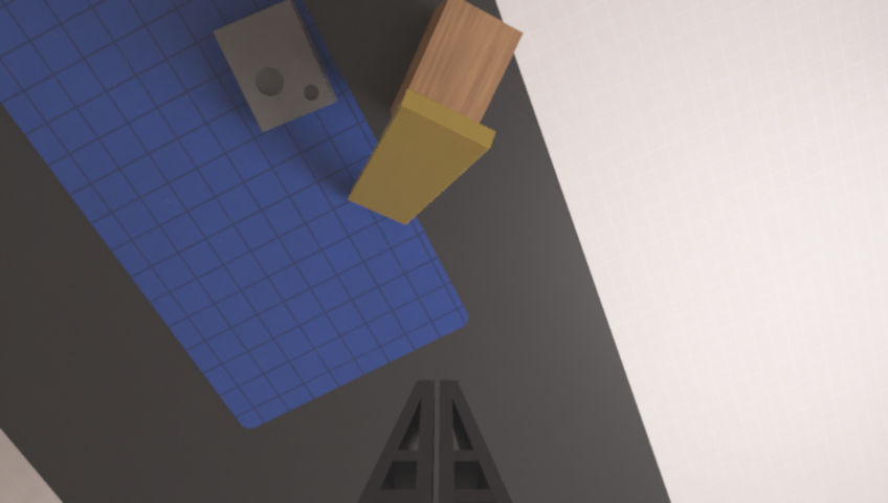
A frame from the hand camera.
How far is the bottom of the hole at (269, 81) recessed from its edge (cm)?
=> 0.7 cm.
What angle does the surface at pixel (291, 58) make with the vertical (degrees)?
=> 90°.
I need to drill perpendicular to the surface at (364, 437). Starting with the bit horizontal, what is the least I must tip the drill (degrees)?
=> 90°.
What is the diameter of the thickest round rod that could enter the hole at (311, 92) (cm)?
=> 1.3 cm.
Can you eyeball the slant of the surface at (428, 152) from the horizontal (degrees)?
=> 58°.
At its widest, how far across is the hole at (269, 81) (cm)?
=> 2.2 cm.
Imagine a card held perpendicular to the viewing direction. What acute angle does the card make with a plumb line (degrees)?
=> 71°.
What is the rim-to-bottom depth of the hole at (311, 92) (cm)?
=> 0.6 cm.
